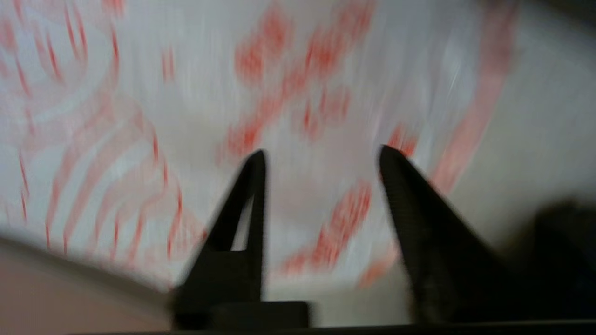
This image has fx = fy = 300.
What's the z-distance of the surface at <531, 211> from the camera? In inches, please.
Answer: 14.2 inches
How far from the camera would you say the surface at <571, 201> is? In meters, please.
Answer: 0.357 meters
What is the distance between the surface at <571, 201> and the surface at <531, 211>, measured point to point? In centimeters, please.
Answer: 4.7 centimeters
